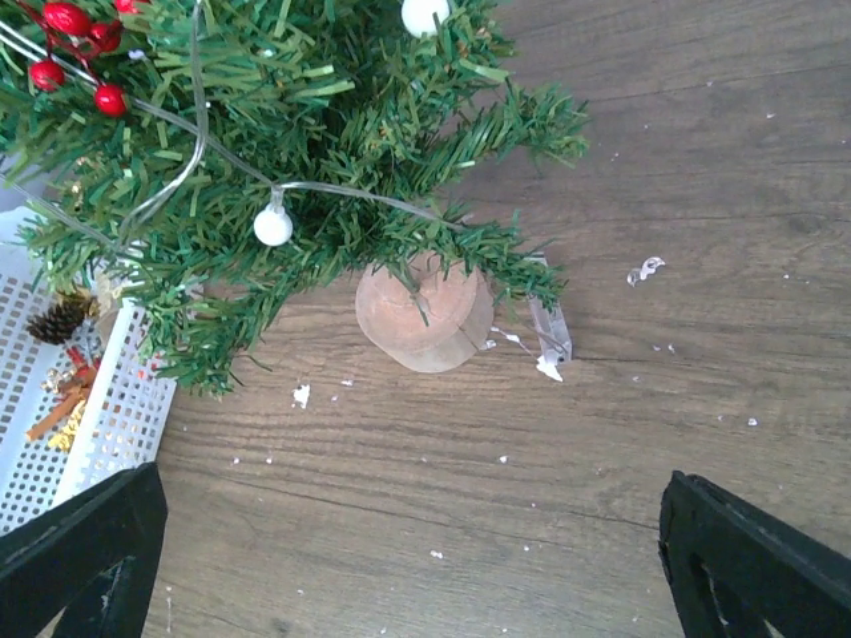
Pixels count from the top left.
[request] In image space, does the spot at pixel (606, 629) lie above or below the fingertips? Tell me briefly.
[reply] The spot at pixel (606, 629) appears below the fingertips in the photo.
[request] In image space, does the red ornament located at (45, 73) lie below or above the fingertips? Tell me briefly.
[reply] The red ornament located at (45, 73) appears above the fingertips in the picture.
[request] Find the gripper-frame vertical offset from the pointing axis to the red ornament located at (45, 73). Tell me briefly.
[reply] Shift 73 mm up.
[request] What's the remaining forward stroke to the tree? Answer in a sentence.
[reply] The forward offset of the tree from the gripper's fingertips along the gripper's axis is 95 mm.
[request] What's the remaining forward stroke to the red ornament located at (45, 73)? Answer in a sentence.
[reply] The forward offset of the red ornament located at (45, 73) from the gripper's fingertips along the gripper's axis is 94 mm.
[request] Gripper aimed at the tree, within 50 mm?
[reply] No
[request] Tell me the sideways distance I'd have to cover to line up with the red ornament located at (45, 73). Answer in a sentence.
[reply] The lateral offset of the red ornament located at (45, 73) from the gripper fingertips is 114 mm to the left.
